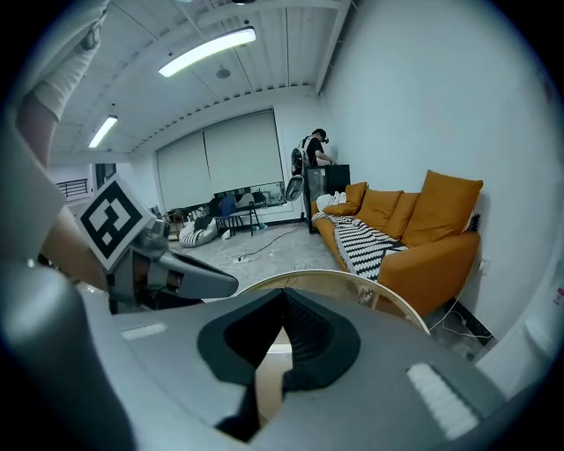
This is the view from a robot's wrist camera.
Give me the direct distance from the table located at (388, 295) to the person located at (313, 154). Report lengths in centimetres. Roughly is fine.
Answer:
193
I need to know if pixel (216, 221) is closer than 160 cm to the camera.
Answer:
No.
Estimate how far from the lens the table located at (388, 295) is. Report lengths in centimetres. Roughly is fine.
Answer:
32
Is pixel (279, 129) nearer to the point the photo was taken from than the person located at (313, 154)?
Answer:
No.
